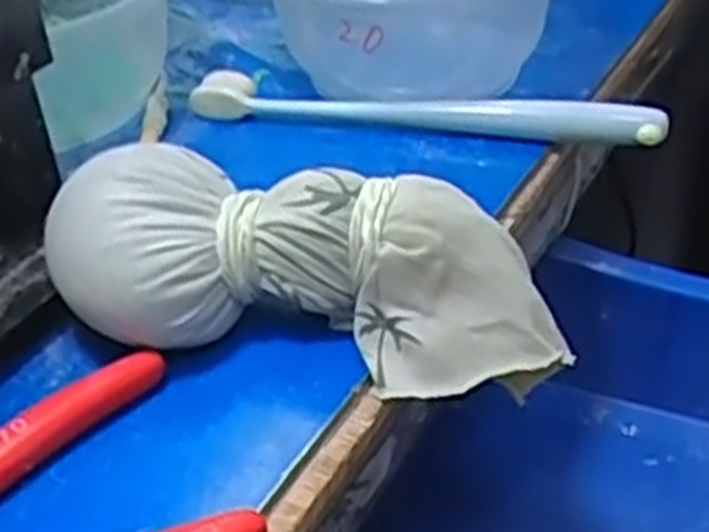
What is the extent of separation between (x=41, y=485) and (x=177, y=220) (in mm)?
79

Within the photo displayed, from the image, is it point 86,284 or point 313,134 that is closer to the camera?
point 86,284

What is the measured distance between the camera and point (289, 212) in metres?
0.289

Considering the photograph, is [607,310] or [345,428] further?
[607,310]

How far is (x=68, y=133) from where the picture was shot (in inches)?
15.76

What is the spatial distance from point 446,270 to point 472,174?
0.105m

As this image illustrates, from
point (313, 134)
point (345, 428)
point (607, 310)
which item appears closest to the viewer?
point (345, 428)

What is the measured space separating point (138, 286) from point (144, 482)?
0.171 ft

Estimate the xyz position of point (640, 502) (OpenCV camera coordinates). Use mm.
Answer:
(122, 101, 434)

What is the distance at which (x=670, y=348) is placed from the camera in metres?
0.443

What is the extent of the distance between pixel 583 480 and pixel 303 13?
0.751ft

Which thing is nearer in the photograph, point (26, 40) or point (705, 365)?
point (26, 40)

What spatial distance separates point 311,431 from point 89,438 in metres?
0.061

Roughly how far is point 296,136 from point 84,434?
0.163 metres

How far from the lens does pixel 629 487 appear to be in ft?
1.443

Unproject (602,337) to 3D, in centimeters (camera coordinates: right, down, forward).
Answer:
(11.0, 3.2, 45.3)

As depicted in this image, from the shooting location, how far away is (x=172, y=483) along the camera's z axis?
270 mm

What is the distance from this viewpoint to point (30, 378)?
305 millimetres

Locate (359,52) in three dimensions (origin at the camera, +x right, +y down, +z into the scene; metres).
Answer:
(0.002, -0.078, 0.380)

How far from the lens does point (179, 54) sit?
0.467m

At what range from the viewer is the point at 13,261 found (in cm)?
31.9

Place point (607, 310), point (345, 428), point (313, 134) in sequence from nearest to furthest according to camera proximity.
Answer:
point (345, 428), point (313, 134), point (607, 310)

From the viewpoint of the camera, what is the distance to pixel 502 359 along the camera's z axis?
0.974 ft
